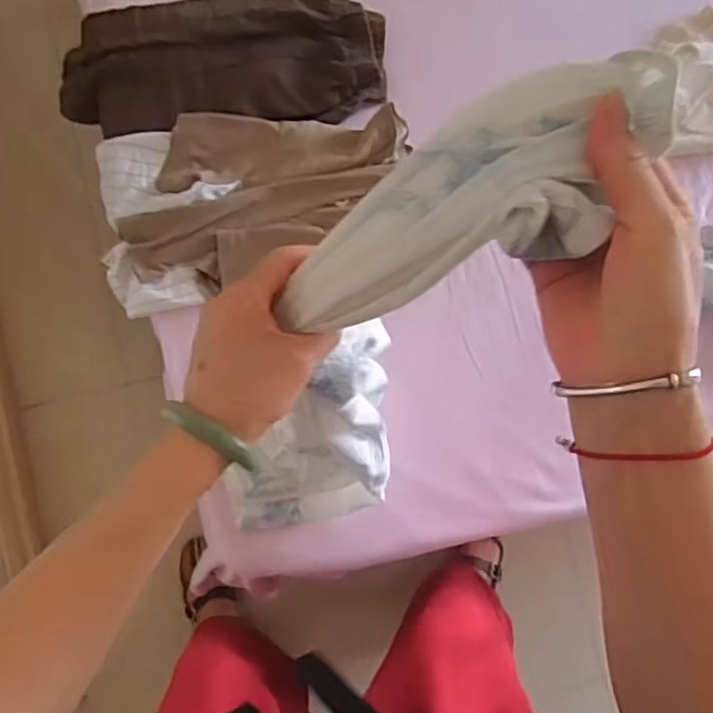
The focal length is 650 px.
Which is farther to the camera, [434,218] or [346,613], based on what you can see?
[346,613]

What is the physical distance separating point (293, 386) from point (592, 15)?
33.63 inches

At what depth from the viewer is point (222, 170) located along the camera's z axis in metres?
0.878

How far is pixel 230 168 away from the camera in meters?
0.879

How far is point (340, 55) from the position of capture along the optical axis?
890 mm

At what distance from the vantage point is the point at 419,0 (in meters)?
0.946

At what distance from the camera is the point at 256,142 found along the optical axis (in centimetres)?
88.0

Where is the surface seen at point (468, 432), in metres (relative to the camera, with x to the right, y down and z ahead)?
(0.149, 0.103, 0.866)

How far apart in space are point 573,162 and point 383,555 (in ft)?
2.121

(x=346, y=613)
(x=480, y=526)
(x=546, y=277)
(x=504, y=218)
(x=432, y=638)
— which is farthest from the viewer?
(x=346, y=613)

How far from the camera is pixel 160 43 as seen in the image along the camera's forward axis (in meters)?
0.881

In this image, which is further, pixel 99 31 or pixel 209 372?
pixel 99 31

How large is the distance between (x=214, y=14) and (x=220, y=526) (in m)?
0.683

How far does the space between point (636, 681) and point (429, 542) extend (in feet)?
1.753

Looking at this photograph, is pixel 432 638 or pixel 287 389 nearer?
pixel 287 389

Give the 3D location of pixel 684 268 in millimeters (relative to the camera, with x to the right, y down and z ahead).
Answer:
(135, -36, 272)

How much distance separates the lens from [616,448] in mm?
293

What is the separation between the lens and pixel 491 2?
946 millimetres

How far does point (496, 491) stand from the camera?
858 mm

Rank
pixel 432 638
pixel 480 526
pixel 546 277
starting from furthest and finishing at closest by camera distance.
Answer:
pixel 480 526, pixel 432 638, pixel 546 277

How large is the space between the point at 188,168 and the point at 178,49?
0.162 m

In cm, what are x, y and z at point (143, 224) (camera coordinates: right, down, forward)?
(-27.4, -16.9, 84.5)

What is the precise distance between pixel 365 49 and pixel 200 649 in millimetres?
835
